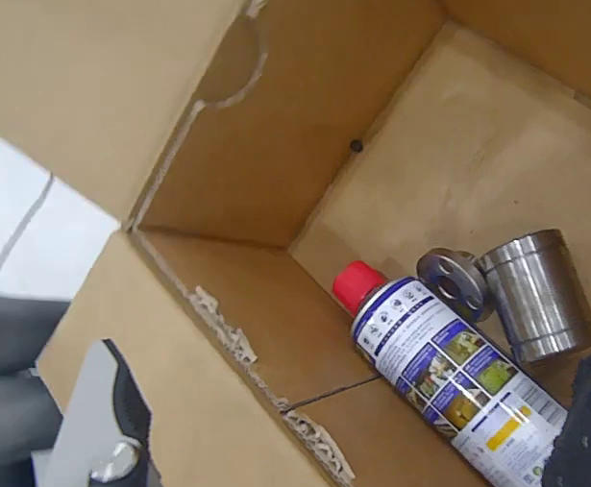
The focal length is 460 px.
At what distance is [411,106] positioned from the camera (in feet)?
1.172

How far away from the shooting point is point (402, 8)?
0.314 metres

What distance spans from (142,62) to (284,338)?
0.546 ft

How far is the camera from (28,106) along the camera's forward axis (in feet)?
0.949

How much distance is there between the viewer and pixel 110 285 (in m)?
0.285

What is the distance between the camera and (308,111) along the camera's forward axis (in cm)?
32.2

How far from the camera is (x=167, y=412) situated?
24.6cm

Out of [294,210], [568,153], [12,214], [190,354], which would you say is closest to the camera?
[190,354]

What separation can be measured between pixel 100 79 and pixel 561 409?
31.6cm

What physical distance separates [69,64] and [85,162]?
5.1 cm

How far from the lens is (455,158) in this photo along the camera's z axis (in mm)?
333

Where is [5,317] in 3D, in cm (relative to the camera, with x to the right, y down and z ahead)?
(-50.8, 13.3, 85.3)

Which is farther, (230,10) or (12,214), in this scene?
(12,214)

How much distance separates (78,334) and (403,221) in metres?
0.232

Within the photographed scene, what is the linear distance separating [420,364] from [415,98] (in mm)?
204

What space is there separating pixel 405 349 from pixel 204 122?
17.4cm

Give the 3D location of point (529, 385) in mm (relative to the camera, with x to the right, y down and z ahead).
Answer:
(135, 83, 244)

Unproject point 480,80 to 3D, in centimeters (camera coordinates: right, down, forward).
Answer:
(12.9, -11.5, 32.9)

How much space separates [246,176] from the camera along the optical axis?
0.323 meters

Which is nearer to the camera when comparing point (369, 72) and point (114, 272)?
point (114, 272)

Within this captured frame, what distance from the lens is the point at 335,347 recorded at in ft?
0.997

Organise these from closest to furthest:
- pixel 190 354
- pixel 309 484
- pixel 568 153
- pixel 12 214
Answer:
pixel 309 484
pixel 190 354
pixel 568 153
pixel 12 214

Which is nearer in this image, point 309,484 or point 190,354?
point 309,484
